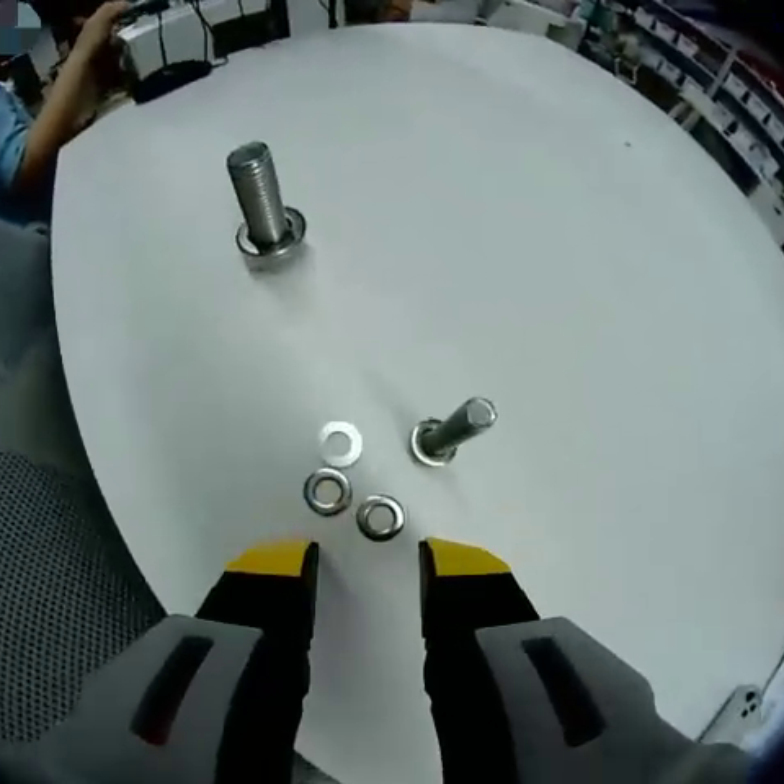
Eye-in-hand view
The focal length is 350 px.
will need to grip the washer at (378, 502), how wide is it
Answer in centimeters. 1.9 centimeters
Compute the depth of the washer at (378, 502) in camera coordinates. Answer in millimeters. 137 millimeters
